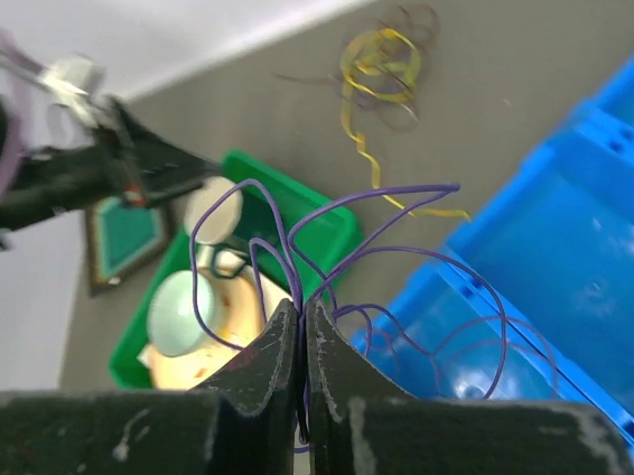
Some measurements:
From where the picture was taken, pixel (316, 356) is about 94 mm away.
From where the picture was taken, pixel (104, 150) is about 417 mm away.
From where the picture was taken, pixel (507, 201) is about 407 mm away.
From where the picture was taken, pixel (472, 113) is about 509 mm away.
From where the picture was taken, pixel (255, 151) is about 678 mm away.
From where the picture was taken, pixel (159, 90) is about 876 mm away.
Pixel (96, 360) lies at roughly 742 mm from the camera.
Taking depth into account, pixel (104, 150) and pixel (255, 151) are 287 mm apart.
